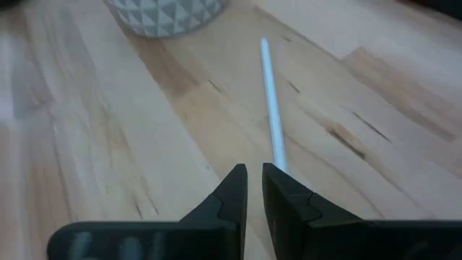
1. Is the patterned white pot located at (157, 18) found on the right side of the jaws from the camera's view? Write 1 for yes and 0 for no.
0
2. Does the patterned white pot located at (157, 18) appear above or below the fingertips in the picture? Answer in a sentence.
In the picture, the patterned white pot located at (157, 18) is above the fingertips.
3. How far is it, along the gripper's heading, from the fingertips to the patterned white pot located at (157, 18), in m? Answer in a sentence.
In the gripper's forward direction, the gap from the tips to the patterned white pot located at (157, 18) measures 0.148 m.
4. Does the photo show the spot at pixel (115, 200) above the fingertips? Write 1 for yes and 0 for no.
0.
